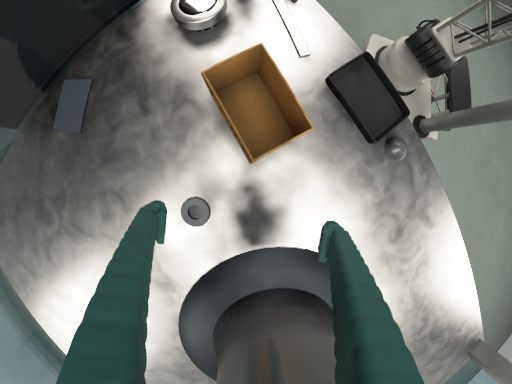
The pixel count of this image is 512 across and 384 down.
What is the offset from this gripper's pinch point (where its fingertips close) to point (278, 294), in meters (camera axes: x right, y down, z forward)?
(0.058, 0.147, 0.136)

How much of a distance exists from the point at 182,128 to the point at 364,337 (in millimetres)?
437

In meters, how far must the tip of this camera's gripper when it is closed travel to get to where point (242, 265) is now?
0.18

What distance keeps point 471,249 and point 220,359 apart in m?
2.31

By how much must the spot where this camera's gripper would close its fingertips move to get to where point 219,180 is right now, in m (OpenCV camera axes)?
(-0.052, -0.068, 0.148)

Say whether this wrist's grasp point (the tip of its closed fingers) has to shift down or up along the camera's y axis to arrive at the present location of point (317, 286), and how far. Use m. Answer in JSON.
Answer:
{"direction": "down", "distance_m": 0.142}

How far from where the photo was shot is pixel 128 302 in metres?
0.08

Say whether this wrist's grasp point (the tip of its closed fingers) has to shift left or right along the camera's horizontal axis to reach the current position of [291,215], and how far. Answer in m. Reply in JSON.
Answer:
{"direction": "right", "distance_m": 0.083}

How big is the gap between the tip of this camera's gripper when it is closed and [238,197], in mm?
158

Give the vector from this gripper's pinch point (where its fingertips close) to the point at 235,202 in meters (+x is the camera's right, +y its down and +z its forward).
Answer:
(-0.023, -0.027, 0.154)

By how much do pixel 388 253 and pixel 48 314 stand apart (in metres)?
0.91

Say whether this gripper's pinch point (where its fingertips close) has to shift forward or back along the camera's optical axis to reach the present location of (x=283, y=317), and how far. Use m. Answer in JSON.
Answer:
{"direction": "forward", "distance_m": 0.080}

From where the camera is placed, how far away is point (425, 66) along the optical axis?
53.9cm

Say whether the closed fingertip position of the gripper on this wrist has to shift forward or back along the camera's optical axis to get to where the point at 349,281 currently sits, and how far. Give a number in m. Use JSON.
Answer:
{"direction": "back", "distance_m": 0.168}

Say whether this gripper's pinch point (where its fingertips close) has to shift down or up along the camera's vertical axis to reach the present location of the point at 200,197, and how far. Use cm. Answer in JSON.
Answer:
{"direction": "up", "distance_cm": 3.7}

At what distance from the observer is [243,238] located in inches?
18.11

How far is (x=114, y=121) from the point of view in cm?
42.6

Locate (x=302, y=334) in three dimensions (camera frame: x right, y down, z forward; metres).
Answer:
(0.072, 0.221, 0.332)

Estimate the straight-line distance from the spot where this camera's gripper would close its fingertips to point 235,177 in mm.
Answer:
168

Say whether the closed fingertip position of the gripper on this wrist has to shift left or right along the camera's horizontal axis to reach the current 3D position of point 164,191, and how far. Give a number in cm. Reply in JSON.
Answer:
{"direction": "left", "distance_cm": 15.8}
